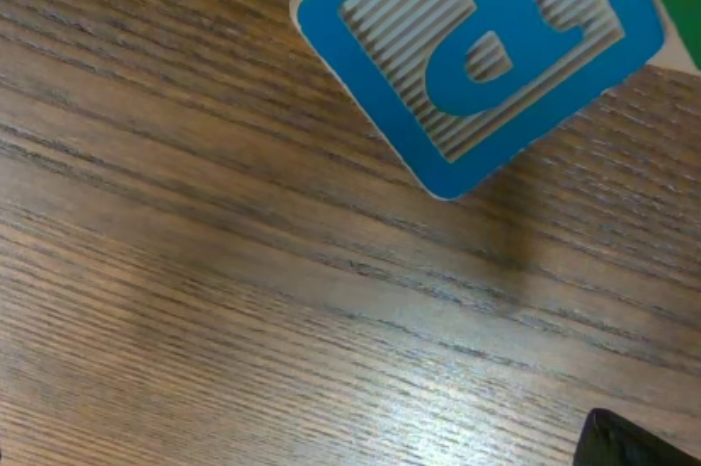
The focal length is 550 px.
Looking at the wrist camera feed, what's the up/down separation between the blue-faced wooden letter cube at pixel (475, 43) and the gripper's pointing line?
[A] down 0.07 metres
[B] up 0.07 metres
=> [B]
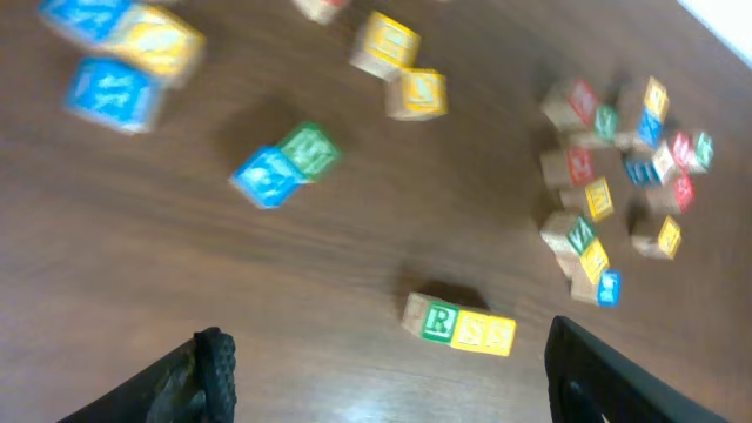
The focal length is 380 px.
Looking at the wrist camera feed, what's the up/down separation between the blue-faced cube at pixel (115, 92) and the gripper's pointing line?
[A] down 0.04 metres
[B] up 0.04 metres
=> [B]
